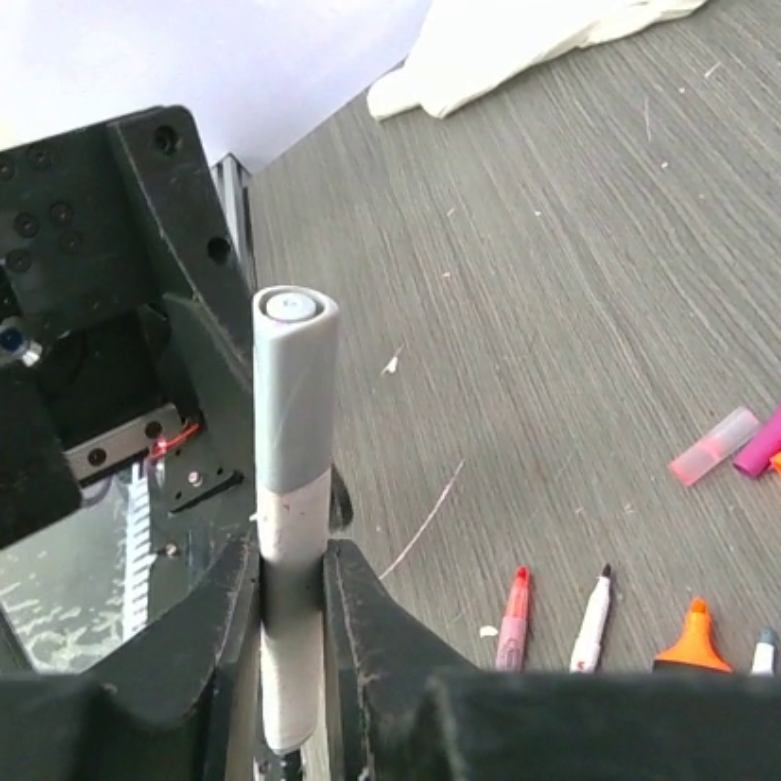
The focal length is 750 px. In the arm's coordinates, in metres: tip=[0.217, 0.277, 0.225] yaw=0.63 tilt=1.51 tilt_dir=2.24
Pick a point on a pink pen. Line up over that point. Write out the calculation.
Pink pen: at (517, 594)
Spot straight below the gripper: (605, 766)
Error right in the picture ≈ -0.020 m
Error up in the picture ≈ 0.076 m
Picture right, in the arm's axes = (cos(yaw), sin(yaw)) = (cos(0.63), sin(0.63)) = (0.808, 0.589)
Picture up, in the arm's axes = (-sin(yaw), cos(yaw)) = (-0.589, 0.808)
Move = error right × picture right + error up × picture up = -0.020 × (0.808, 0.589) + 0.076 × (-0.589, 0.808) = (-0.061, 0.050) m
Goal = tip + move = (0.217, 0.277) + (-0.061, 0.050) = (0.156, 0.327) m
Length of the move = √((-0.061)² + 0.050²) = 0.079 m
Lined up already (within 0.02 m)? 0.079 ≥ 0.02, so no
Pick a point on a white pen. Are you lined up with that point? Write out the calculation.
White pen: at (598, 606)
Spot straight below the gripper: (605, 766)
Error right in the picture ≈ 0.014 m
Error up in the picture ≈ 0.062 m
Picture right, in the arm's axes = (cos(yaw), sin(yaw)) = (cos(0.63), sin(0.63)) = (0.808, 0.589)
Picture up, in the arm's axes = (-sin(yaw), cos(yaw)) = (-0.589, 0.808)
Move = error right × picture right + error up × picture up = 0.014 × (0.808, 0.589) + 0.062 × (-0.589, 0.808) = (-0.025, 0.058) m
Goal = tip + move = (0.217, 0.277) + (-0.025, 0.058) = (0.192, 0.335) m
Length of the move = √((-0.025)² + 0.058²) = 0.063 m
Lined up (within 0.02 m)? 0.063 ≥ 0.02, so no
